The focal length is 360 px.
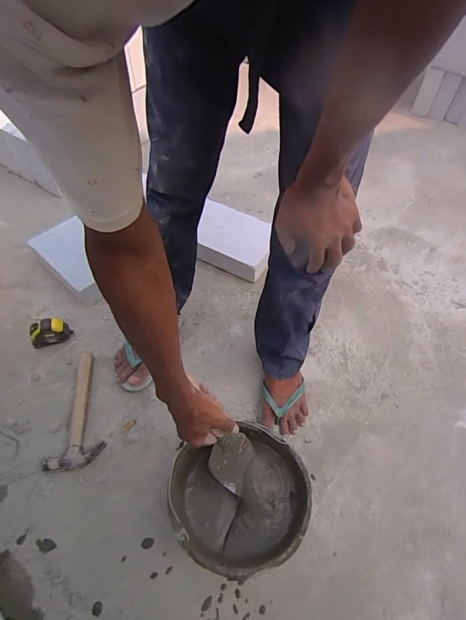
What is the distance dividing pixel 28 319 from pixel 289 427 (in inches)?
30.89

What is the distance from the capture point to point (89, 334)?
0.985 m

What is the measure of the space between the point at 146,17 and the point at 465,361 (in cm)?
102.9

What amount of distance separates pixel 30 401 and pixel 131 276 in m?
0.671

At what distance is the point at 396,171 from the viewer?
1458 mm

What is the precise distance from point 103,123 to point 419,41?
25.9cm

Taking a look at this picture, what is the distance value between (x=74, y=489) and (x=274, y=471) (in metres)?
0.437

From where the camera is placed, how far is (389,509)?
2.382ft

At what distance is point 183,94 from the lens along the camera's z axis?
59.6 centimetres

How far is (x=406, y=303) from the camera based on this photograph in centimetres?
105.8

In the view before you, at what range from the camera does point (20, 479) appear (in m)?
0.783

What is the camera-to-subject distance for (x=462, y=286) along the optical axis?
109.3 cm

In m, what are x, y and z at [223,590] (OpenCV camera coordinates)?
(-0.017, 0.526, 0.647)

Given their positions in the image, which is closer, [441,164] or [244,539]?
[244,539]

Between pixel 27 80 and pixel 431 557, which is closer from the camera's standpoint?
pixel 27 80

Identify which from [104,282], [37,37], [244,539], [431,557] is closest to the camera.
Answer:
[37,37]

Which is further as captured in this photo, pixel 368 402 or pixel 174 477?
pixel 368 402

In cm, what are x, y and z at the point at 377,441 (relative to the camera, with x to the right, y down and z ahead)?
(33.7, 30.6, 81.4)

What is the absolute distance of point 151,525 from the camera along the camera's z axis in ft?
2.356

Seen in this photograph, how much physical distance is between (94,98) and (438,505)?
0.903m

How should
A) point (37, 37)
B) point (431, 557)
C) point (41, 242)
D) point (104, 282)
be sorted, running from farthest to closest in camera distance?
point (41, 242) > point (431, 557) > point (104, 282) > point (37, 37)

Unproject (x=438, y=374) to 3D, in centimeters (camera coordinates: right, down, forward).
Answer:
(53.7, 17.0, 91.8)

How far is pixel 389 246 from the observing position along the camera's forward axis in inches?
47.49
